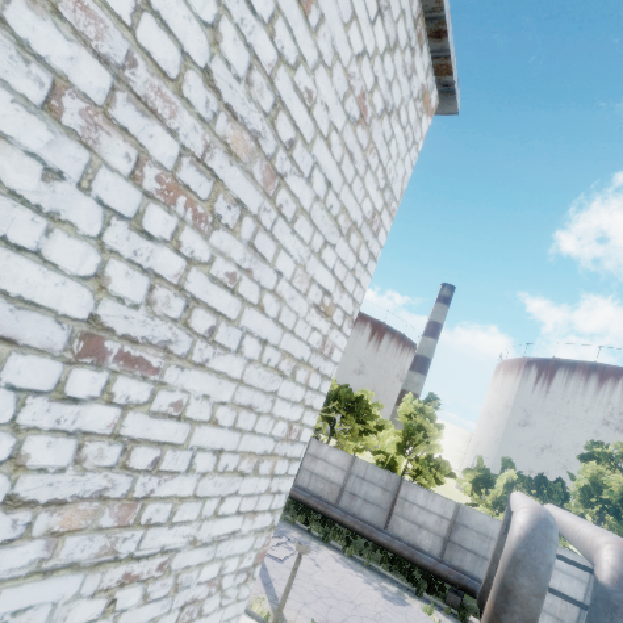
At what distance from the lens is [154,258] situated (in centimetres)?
320

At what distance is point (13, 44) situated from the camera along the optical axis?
2.23m

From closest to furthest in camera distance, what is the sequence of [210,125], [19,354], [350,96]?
[19,354]
[210,125]
[350,96]

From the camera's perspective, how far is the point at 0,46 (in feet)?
7.15

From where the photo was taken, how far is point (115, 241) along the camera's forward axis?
2.90 metres

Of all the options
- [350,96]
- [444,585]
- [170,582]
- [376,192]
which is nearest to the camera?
[170,582]

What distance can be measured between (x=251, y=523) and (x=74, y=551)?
2629 mm

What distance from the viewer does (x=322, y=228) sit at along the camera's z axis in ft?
16.9

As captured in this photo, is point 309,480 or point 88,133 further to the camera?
point 309,480

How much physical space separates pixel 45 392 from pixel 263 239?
236cm

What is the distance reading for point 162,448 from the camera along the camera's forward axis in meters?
3.66

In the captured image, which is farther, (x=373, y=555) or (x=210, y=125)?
(x=373, y=555)

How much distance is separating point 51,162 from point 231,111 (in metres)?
1.58

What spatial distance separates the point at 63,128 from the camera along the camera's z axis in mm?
2495

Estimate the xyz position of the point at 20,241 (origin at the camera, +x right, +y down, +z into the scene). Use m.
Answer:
(-1.66, -0.39, 2.40)

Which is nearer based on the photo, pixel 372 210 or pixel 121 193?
pixel 121 193

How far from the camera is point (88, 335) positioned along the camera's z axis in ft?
9.38

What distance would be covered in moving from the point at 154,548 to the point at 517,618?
4.39 metres

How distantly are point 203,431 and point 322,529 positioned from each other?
18844 mm

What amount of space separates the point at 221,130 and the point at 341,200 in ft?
7.16

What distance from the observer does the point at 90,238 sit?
2.74 meters

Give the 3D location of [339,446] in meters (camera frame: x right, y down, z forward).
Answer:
(1.87, 9.16, 27.68)

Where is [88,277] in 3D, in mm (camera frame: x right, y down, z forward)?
(-1477, -211, 2783)
